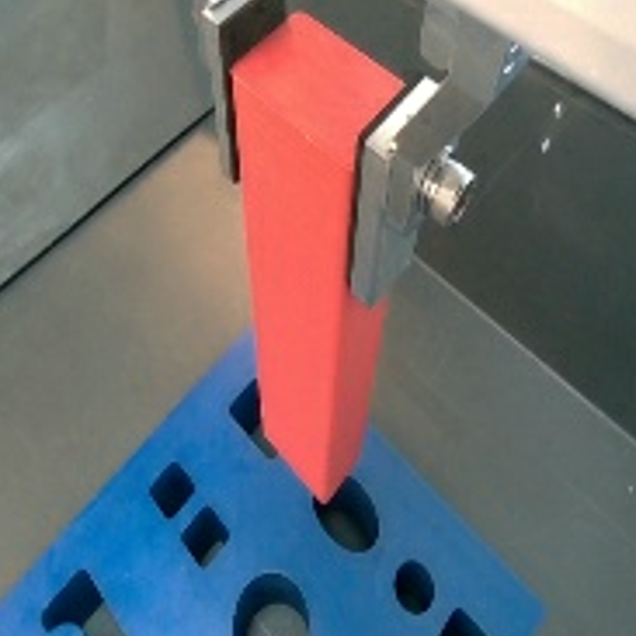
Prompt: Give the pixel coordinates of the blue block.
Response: <265, 623>

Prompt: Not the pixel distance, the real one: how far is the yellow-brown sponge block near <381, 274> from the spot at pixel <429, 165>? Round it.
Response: I don't see any yellow-brown sponge block in this image.

